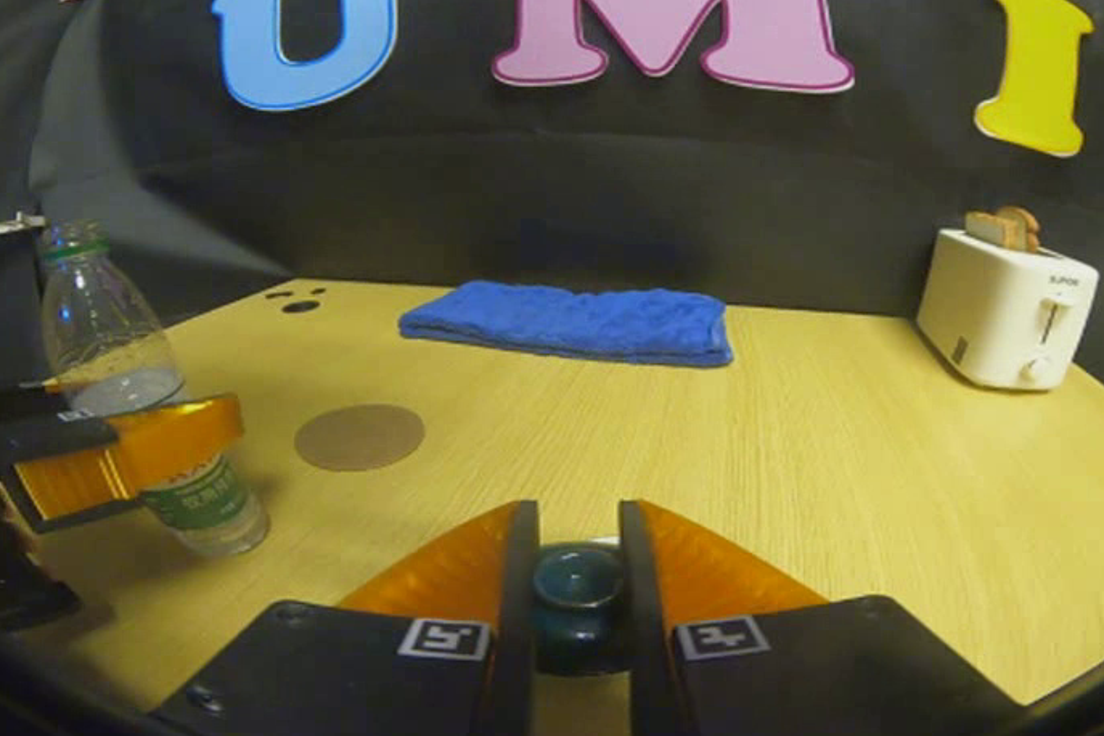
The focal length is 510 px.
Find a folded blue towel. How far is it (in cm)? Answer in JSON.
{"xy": [568, 320], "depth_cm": 57.6}
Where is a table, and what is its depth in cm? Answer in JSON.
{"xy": [911, 486], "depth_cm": 28.7}
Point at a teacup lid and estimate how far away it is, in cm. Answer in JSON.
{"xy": [579, 590], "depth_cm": 10.4}
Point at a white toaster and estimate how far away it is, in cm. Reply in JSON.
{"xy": [1003, 327], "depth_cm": 37.3}
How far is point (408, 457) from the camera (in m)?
0.347
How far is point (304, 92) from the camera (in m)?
0.557
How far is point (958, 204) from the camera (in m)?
0.495
